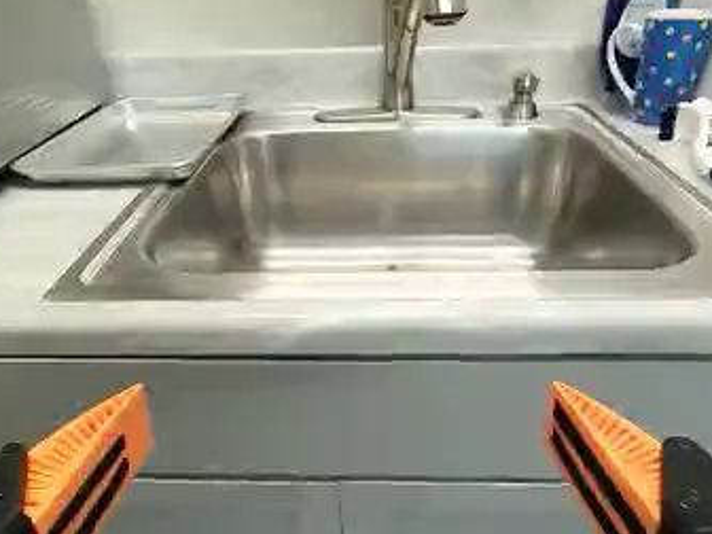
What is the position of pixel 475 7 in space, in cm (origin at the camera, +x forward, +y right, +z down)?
(82.9, 19.2, -41.7)

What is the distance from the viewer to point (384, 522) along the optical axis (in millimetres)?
524

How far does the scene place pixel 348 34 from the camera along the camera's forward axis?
0.854 metres

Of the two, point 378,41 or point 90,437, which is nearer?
point 90,437

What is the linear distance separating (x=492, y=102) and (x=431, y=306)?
584mm

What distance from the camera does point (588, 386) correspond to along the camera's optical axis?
16.24 inches

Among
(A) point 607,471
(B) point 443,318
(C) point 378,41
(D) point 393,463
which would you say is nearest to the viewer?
(A) point 607,471

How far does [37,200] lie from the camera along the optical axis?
0.579 metres

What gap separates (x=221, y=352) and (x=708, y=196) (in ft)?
1.720

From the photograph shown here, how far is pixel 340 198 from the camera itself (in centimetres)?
82.1

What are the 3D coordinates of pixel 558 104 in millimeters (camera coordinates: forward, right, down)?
(848, 332, -266)

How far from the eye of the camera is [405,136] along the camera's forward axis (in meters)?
0.779

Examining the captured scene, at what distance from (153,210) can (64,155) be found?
0.723ft

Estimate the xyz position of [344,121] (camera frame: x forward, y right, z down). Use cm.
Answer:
(79.7, -1.9, -22.6)

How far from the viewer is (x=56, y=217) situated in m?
0.541

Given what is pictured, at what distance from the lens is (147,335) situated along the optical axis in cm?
39.4

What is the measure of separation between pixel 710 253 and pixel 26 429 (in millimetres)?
635

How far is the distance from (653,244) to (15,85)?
0.756m

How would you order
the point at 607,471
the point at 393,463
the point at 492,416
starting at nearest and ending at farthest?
the point at 607,471 < the point at 492,416 < the point at 393,463

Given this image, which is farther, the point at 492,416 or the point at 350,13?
the point at 350,13

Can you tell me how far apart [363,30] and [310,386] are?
0.657 meters

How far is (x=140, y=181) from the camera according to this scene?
2.010 feet

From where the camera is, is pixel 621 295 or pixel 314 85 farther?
pixel 314 85
